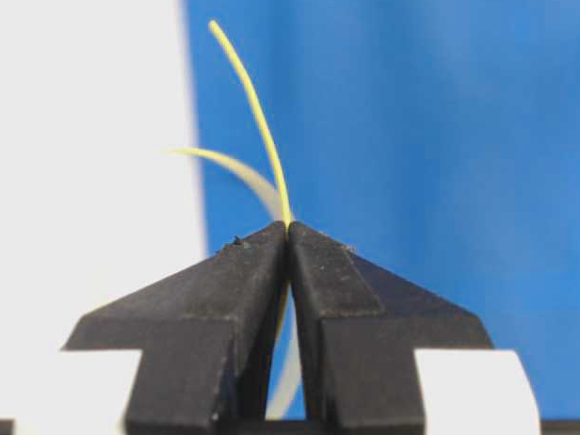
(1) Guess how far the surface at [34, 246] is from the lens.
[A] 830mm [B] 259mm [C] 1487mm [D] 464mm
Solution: B
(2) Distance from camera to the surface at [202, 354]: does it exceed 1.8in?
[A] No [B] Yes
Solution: B
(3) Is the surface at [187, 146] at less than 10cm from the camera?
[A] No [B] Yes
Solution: A
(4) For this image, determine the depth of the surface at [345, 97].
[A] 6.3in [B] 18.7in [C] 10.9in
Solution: C
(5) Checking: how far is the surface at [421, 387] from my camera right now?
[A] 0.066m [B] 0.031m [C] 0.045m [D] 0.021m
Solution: A
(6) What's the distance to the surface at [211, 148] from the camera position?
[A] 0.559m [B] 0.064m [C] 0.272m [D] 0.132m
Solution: C
